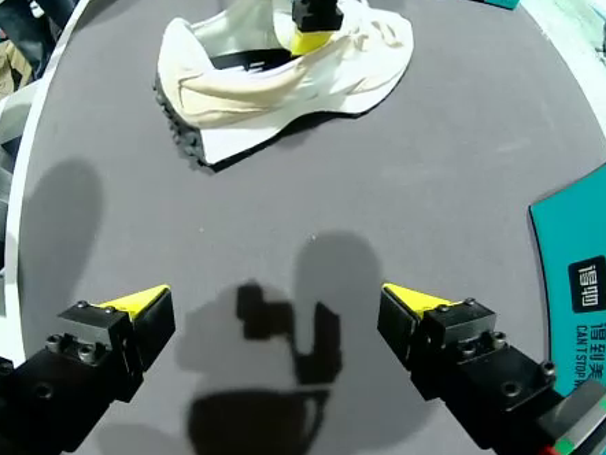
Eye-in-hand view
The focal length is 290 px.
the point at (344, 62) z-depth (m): 0.224
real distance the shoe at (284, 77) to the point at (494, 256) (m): 0.267
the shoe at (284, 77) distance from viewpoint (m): 0.206
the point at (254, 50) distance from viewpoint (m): 0.241
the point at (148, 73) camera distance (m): 0.285
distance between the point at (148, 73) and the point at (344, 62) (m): 0.241
